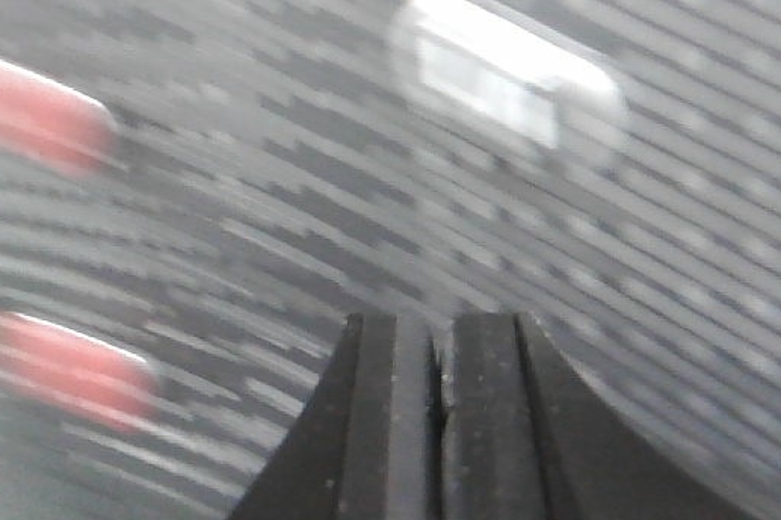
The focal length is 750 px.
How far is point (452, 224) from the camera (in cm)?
26.2
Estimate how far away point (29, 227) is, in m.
0.311
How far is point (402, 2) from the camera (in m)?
0.241
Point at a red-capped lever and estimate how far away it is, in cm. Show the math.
Location: (12, 108)
Edge pixels: (12, 149), (40, 76)
Size in the image = √((40 − 12)² + (149 − 76)²) = 78 px
Actual size ≈ 3.1 cm
Distance = focal length × actual size ÷ size in the image = 750 × 3.1 ÷ 78 = 29.8 cm
